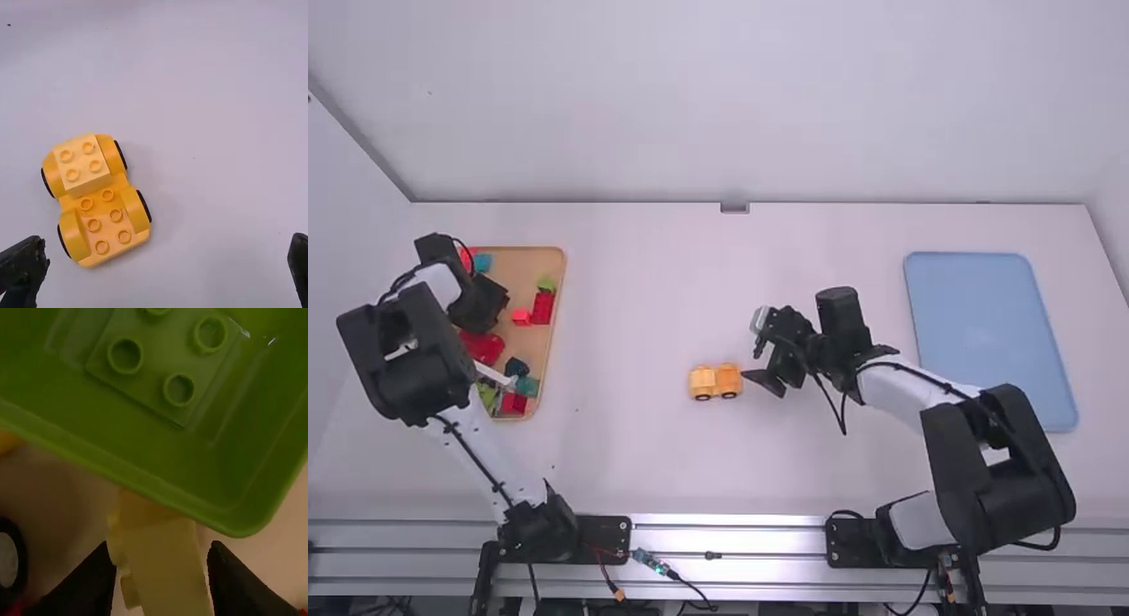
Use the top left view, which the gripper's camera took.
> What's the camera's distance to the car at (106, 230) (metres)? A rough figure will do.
0.17m.
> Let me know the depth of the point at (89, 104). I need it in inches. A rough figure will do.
10in.
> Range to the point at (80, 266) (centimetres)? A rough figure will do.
18cm.
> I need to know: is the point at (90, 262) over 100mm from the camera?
Yes.
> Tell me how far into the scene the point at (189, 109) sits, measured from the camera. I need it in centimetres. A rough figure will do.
25cm.
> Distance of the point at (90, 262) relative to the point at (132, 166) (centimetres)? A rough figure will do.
8cm.
